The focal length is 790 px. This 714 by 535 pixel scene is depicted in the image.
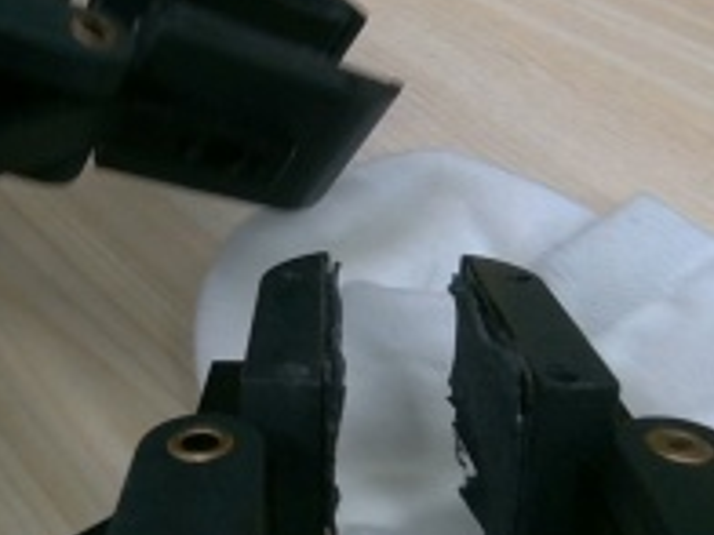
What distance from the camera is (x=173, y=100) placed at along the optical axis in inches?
3.87

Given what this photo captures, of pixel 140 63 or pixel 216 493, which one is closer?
pixel 216 493

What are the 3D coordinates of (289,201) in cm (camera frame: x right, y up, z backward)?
(-1.0, 1.0, -11.7)

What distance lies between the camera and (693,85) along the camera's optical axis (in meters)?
0.17

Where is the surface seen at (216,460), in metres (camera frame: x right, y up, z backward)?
(-0.012, -0.016, -0.066)

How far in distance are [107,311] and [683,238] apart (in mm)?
108

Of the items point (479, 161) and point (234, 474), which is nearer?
point (234, 474)

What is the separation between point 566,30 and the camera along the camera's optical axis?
17.5 centimetres

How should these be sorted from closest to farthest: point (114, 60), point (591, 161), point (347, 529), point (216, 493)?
point (216, 493), point (114, 60), point (347, 529), point (591, 161)

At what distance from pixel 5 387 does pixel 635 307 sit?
11.6cm

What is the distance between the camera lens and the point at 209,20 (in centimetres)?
9.8

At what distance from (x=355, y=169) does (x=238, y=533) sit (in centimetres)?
11.2

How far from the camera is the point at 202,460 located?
6.6cm

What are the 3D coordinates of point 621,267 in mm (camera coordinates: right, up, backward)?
(46, 0, -140)

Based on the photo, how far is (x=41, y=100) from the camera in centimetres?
8.4

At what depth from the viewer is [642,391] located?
5.12 inches

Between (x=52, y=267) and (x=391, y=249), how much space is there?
7.0 cm

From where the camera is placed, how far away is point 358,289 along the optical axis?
138 millimetres

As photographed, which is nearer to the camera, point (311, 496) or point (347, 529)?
point (311, 496)

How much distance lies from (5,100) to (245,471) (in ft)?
0.16

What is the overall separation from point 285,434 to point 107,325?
9.1cm

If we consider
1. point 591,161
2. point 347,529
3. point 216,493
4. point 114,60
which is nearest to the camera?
point 216,493

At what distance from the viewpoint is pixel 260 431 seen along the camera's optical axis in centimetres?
7.2
